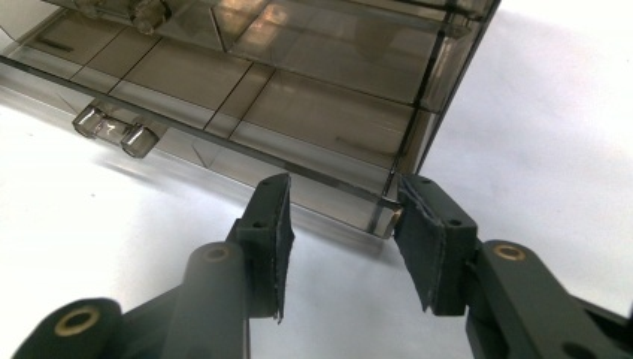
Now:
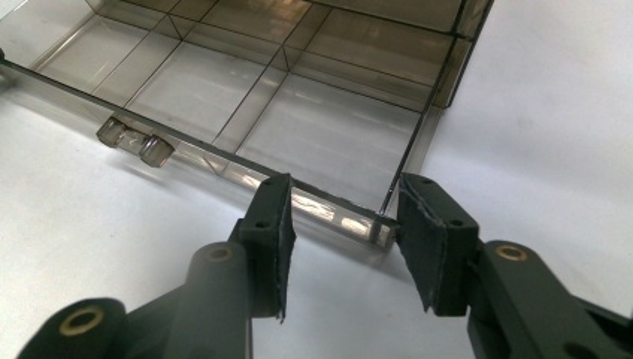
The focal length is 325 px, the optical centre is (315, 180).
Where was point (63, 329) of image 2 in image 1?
on the gripper
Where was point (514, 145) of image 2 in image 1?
[489, 219]
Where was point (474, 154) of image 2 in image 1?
hidden
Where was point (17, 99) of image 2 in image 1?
out of view
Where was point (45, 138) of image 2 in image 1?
out of view
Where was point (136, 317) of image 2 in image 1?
on the gripper
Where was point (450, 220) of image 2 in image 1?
on the gripper
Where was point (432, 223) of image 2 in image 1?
on the gripper
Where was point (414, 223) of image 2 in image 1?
on the gripper
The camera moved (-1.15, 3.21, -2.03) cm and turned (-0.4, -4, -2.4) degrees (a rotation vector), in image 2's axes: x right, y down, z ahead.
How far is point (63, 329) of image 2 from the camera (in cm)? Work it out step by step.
Match in image 1: it moves with the camera, so can't triangulate
Estimated depth ≈ 5.1 cm
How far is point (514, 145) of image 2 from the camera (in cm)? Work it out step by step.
Match in image 1: (489, 219)
Lens distortion: small
Without the rotation = (489, 219) rotated by (0.4, 4, 2.4) degrees = (517, 226)
Shift in y = 226 - 145 = 81 px
Pixels from centre = 226 - 180 = 46 px
Depth = (focal length · move down - pixels from centre · move ahead) / shift = (325 · 3.21 - 46 · (-2.03)) / 81 = (1043.25 - (-93.38)) / 81 = 1136.63 / 81 = 14.0 cm
